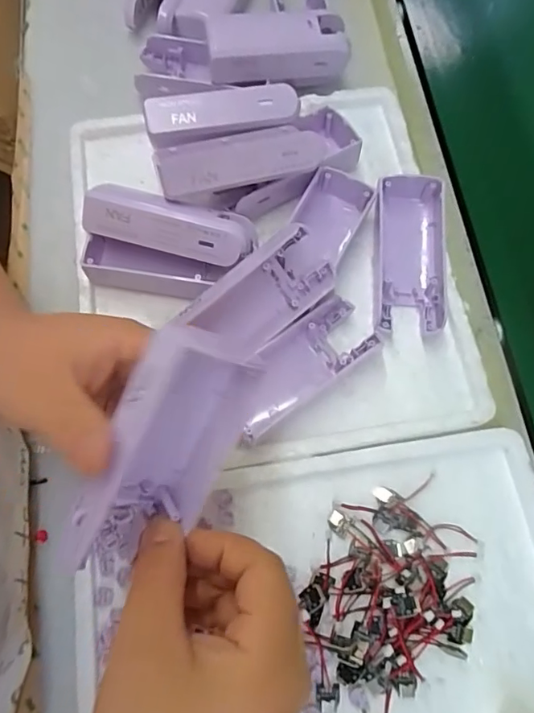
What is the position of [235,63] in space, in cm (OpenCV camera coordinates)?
(-2.4, -21.9, 38.4)

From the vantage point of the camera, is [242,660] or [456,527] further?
[456,527]

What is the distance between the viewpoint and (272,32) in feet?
1.277

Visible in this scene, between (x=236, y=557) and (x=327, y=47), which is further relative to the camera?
(x=327, y=47)

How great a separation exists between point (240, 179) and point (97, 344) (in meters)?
0.159

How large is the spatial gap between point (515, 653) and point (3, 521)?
0.283 m

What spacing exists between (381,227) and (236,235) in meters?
0.117

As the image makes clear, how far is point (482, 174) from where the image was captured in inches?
18.49

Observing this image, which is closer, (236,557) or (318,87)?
(236,557)

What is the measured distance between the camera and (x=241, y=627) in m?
0.184

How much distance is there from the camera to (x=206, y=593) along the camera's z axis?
0.737 feet

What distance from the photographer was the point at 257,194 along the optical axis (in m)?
0.352

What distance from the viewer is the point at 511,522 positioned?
1.005 feet

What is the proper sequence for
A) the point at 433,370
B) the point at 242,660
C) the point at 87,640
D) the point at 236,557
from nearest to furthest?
the point at 242,660
the point at 236,557
the point at 87,640
the point at 433,370

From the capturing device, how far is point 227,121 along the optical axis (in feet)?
1.178

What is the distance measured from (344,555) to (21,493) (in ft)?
0.627

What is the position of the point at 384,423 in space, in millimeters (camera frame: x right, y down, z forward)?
(73, 42, 321)

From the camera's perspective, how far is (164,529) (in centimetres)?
21.4

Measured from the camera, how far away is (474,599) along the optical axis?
0.958ft

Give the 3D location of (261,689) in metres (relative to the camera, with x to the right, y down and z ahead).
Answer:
(-0.002, 0.107, 0.166)

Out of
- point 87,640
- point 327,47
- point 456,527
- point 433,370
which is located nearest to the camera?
point 87,640

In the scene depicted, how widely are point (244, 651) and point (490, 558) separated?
0.185m

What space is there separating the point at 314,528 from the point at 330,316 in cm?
13.3
